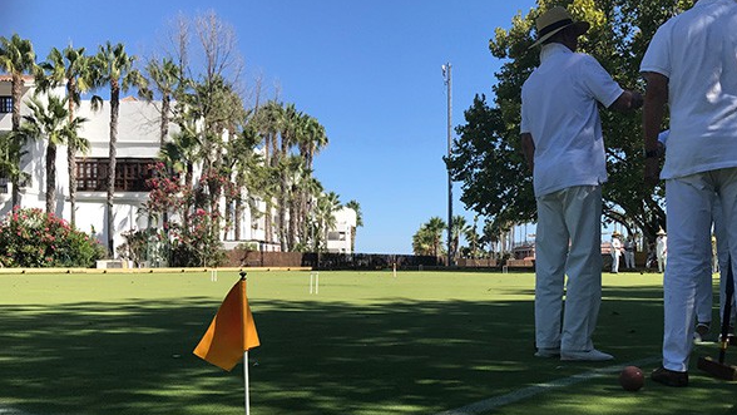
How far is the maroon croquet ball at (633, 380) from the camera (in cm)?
386.5
